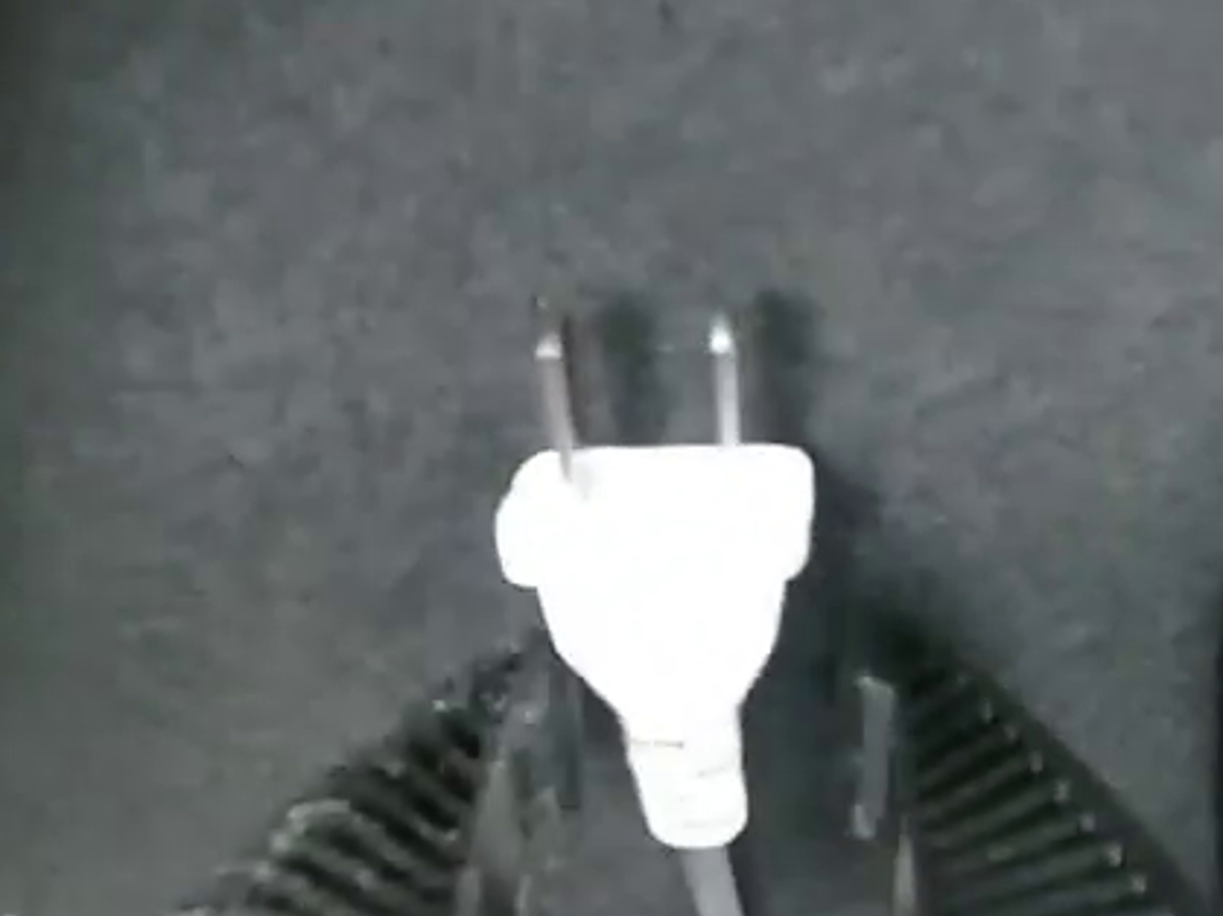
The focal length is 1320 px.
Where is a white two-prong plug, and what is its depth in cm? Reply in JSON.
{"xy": [661, 555], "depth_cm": 10.7}
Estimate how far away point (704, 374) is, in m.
0.105
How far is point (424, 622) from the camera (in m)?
0.119
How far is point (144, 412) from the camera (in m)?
0.110
